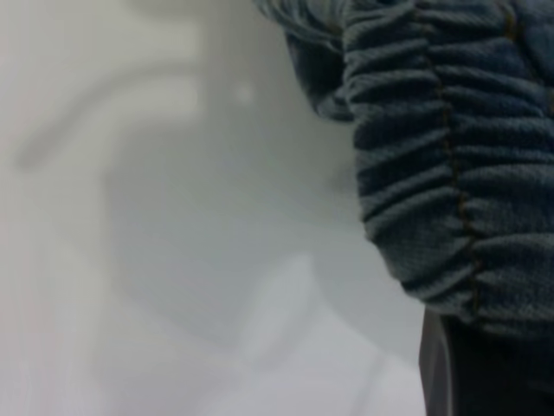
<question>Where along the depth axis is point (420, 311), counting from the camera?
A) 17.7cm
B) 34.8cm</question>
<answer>B</answer>
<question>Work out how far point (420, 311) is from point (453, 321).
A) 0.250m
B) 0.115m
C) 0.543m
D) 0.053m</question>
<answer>A</answer>
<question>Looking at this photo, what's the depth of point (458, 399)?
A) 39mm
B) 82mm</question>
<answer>B</answer>
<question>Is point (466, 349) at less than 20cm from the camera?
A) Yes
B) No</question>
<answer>A</answer>
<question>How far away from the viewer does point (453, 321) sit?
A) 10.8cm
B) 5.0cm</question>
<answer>A</answer>
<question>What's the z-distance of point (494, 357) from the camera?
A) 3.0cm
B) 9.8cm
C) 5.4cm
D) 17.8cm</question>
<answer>B</answer>
